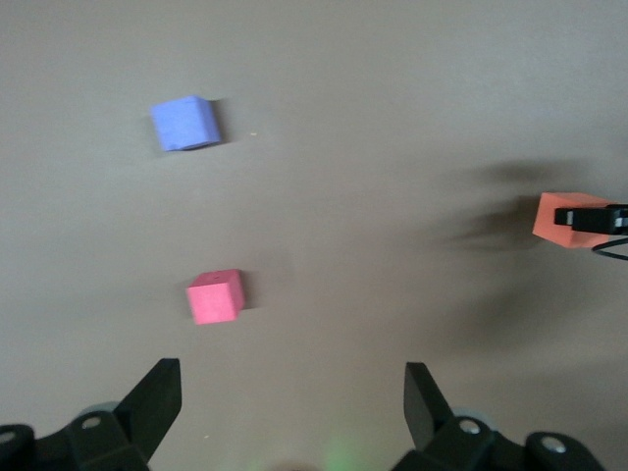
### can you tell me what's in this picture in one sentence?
a blue cube and a pink cube sit on a plain grey surface, an orange block is held by a black gripper at the right, and black gripper fingers show along the bottom.

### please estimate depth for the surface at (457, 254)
around 57.9cm

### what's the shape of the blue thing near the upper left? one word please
cube

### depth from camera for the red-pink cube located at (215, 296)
around 54.4cm

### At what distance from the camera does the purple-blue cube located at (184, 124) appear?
around 48.5cm

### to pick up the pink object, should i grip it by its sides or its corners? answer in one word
sides

